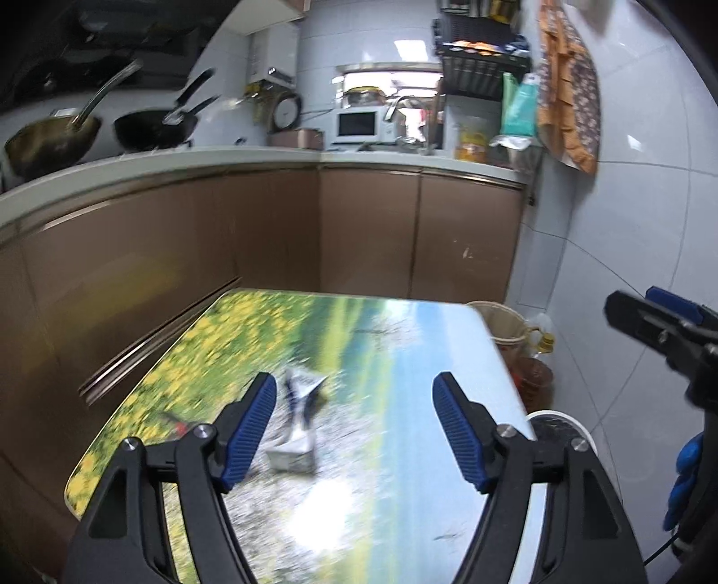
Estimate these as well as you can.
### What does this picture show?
A gripper reaches over a colorful table in a small kitchen with brown cabinets.

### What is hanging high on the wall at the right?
It is an orange-brown piece of fabric with a patterned section.

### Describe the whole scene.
This is a tiled kitchen with a curved-looking counter, seen through a wide-angle lens. Pans sit on the left and a microwave stands near the window at the back. In front, black gripper jaws with blue pads are held over a table printed with a bright nature scene.

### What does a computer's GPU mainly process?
Graphics and other parallel computations.

### How far back is the spot at pixel [242, 135] relative to the table at [403, 351], as seen by the camera?
Along the depth axis, the spot at pixel [242, 135] lies beyond the table at [403, 351] by 33.6 inches.

